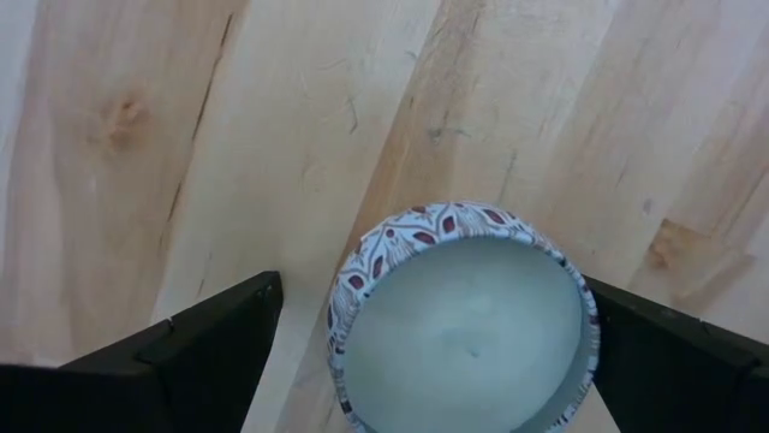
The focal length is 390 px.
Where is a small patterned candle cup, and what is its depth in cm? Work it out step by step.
Position in the image: (463, 314)
Endpoints: (327, 317), (596, 317)
Span in pixels = 596 - 327 = 269 px
Physical span ≈ 6.2 cm
Depth = focal length · physical span / span in pixels = 390 · 6.2 / 269 = 9.0 cm
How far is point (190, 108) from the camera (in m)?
0.10
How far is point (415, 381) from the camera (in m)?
0.09
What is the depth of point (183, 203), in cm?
10.1
